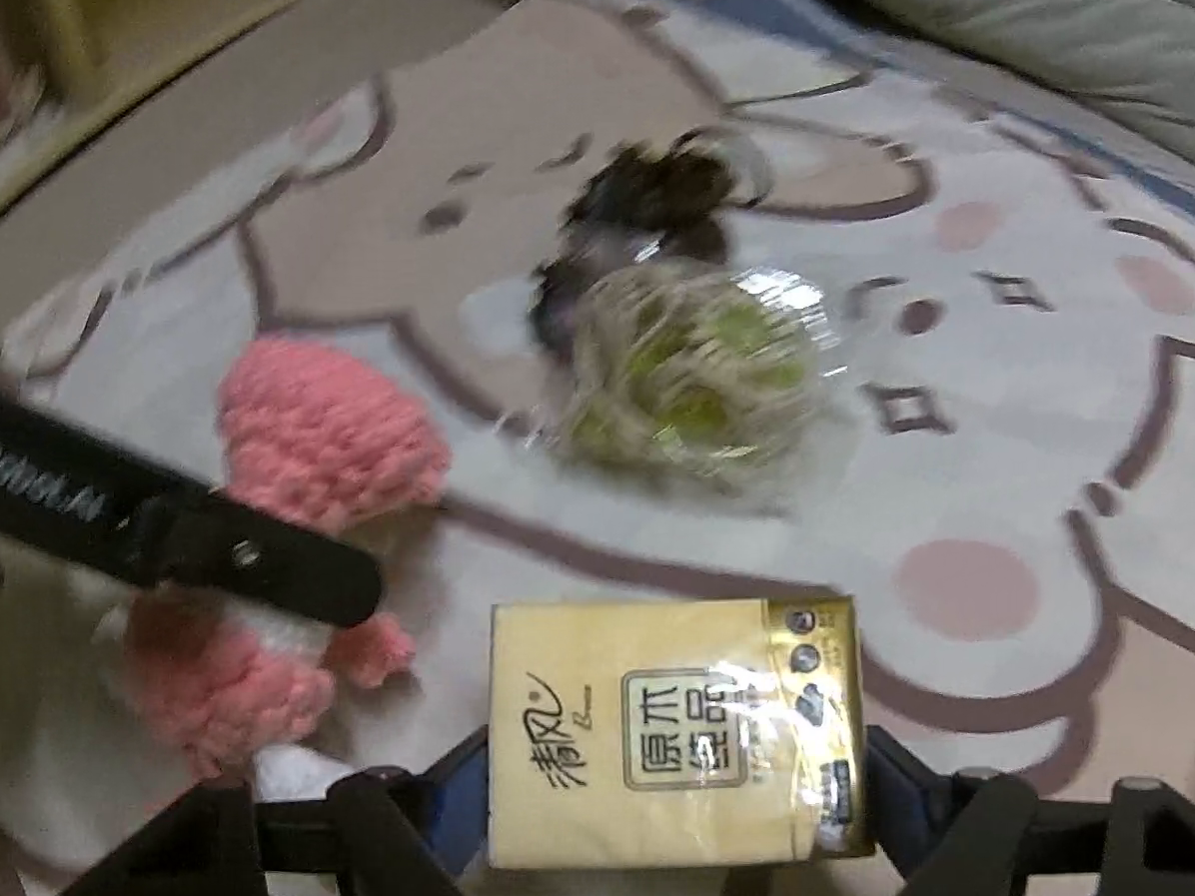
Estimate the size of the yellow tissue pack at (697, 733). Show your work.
Real size ≈ 6.3 cm
Opposite edges: (489, 740), (863, 728)
Size in pixels = √((863 − 489)² + (740 − 728)²) = 374 px
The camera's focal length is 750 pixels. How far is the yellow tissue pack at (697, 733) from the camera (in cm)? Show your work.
Depth = focal length × real size / size in pixels = 750 × 6.3 / 374 = 12.6 cm
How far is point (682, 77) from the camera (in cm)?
40.9
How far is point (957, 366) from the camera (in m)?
0.281
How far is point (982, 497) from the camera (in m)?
0.250
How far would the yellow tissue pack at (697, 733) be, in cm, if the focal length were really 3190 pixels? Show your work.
Depth = focal length × real size / size in pixels = 3190 × 6.3 / 374 = 53.7 cm
